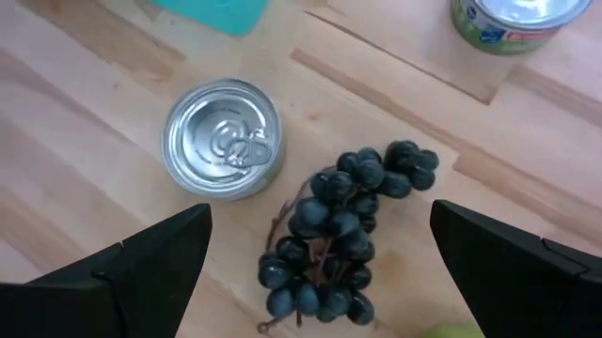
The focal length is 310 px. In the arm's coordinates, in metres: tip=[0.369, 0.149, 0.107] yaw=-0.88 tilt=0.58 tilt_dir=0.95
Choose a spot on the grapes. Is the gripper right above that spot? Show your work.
Grapes: at (343, 230)
Spot straight below the gripper: (336, 222)
Offset right in the image: about 0.004 m
Offset up in the image: about -0.005 m
Image right, in the arm's axes = (cos(yaw), sin(yaw)) = (cos(-0.88), sin(-0.88)) = (0.637, -0.771)
Image up, in the arm's axes = (-sin(yaw), cos(yaw)) = (0.771, 0.637)
Move = offset right * image right + offset up * image up = 0.004 * (0.637, -0.771) + (-0.005) * (0.771, 0.637) = (-0.001, -0.006) m
New position = tip + move = (0.369, 0.149) + (-0.001, -0.006) = (0.368, 0.143) m
Length of the move = sqrt((-0.001)^2 + (-0.006)^2) = 0.006 m
Lined up (within 0.02 m)? 0.006 < 0.02, so yes
